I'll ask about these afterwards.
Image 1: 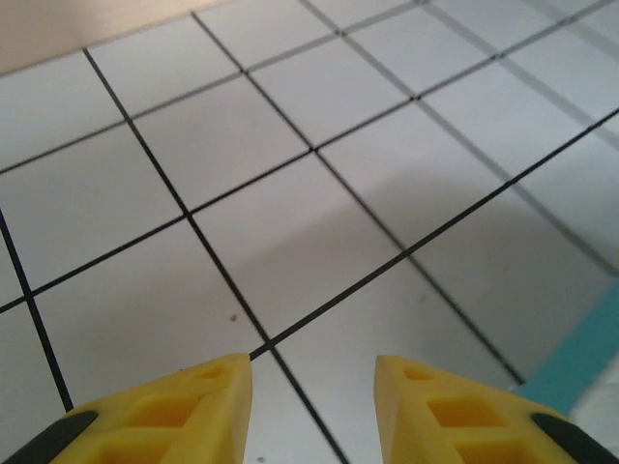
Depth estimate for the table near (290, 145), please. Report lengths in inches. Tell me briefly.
Roughly 10.9 inches.
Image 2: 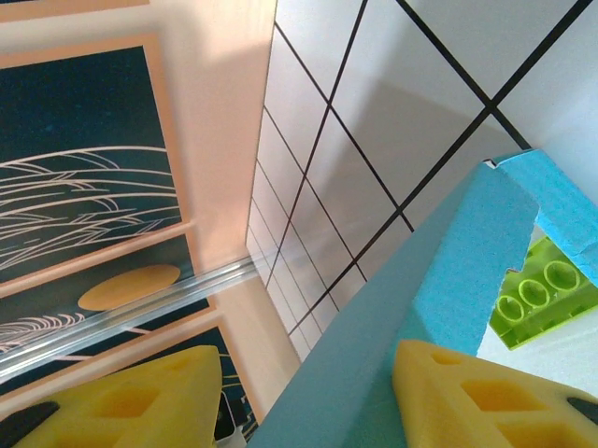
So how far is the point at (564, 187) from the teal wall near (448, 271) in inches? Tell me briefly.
Roughly 2.7 inches in a straight line.
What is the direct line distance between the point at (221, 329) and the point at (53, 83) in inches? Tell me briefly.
About 23.7 inches.
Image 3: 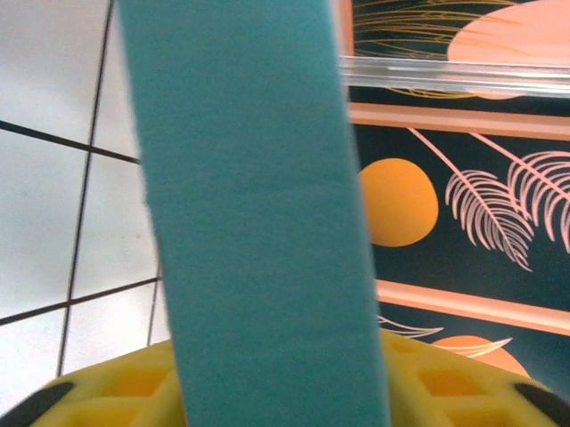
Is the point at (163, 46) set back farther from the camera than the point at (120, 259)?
no
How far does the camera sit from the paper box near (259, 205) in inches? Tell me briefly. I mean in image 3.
2.1 inches or so.
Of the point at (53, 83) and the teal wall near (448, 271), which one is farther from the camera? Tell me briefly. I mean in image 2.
Farther: the point at (53, 83)
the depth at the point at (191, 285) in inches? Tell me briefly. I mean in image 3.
Roughly 2.1 inches.
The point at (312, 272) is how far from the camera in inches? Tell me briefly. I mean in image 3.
Close to 2.1 inches.
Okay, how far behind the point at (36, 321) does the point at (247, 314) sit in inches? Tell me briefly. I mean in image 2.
Around 7.3 inches, I think.
